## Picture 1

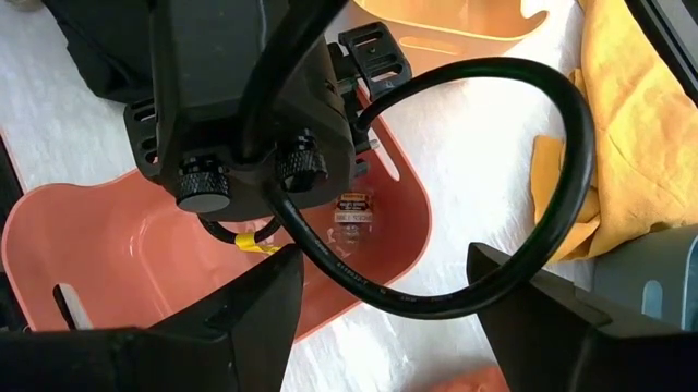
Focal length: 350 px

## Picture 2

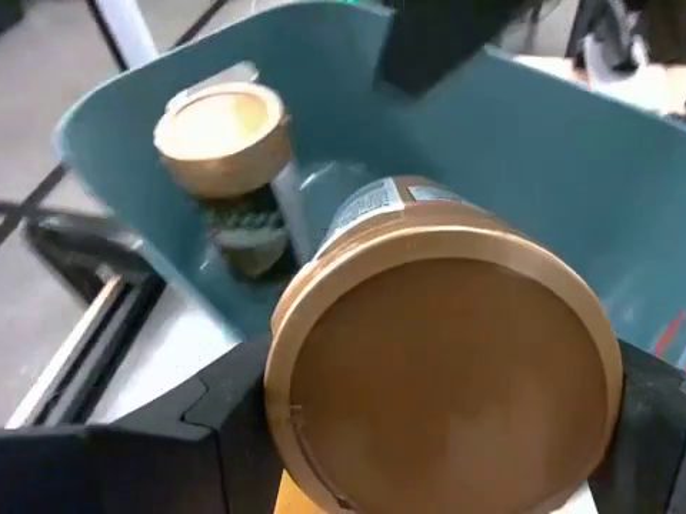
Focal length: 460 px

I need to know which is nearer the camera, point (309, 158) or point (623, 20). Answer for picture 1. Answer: point (309, 158)
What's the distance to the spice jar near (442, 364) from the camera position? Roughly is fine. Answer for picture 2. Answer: 76 mm
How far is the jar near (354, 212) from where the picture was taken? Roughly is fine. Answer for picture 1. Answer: 359 mm
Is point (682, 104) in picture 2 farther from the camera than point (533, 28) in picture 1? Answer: yes
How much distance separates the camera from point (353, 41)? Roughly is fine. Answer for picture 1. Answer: 234 mm
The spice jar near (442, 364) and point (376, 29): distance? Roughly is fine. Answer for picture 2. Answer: 258 mm
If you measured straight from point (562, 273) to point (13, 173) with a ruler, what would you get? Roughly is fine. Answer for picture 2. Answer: 2297 mm
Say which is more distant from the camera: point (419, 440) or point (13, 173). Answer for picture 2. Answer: point (13, 173)
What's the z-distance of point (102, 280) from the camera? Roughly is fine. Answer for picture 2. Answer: 324 mm
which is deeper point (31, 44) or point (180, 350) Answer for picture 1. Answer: point (31, 44)
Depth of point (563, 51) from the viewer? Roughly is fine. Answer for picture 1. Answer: 429 mm
